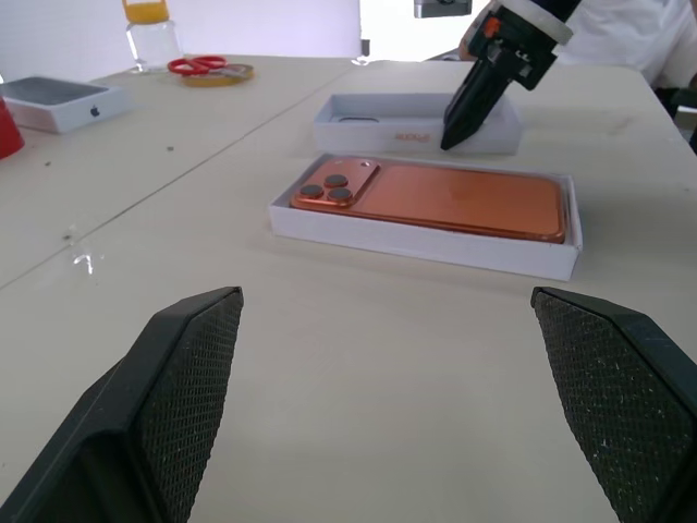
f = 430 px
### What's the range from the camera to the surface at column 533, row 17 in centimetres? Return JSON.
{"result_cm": 28.7}

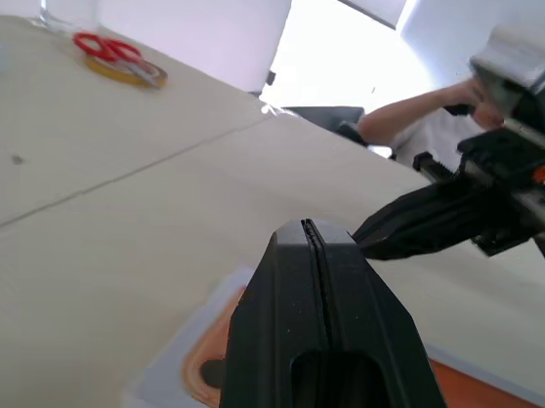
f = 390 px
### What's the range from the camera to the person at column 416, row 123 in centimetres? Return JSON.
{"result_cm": 94.5}

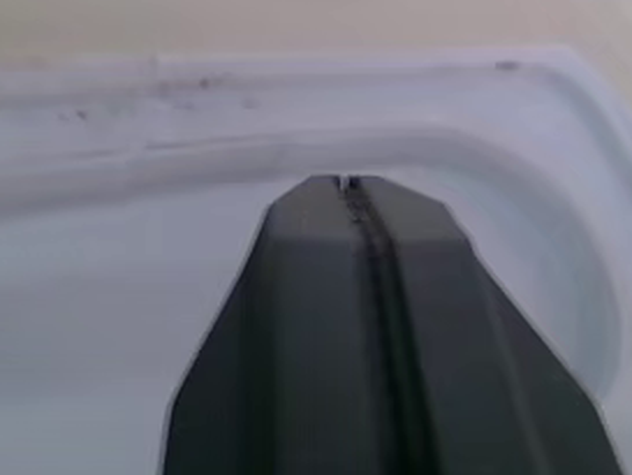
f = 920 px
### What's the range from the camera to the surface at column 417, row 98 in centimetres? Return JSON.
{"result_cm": 17.5}

